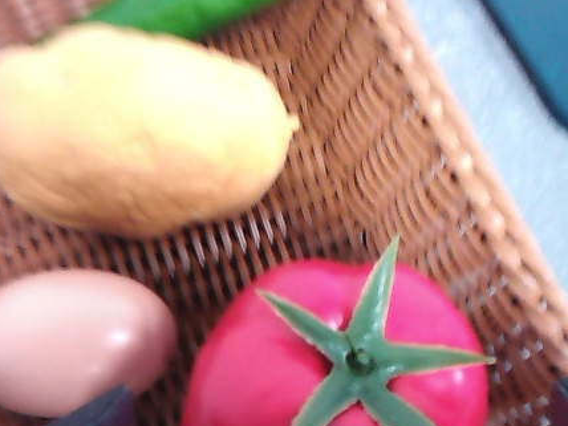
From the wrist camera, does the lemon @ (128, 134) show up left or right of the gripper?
Left, no doubt.

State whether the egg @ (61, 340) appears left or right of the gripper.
Left for the egg @ (61, 340).

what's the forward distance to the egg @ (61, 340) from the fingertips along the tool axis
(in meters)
About 0.047 meters.

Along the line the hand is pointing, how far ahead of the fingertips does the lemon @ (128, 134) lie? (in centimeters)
About 7.0 centimeters along the axis.

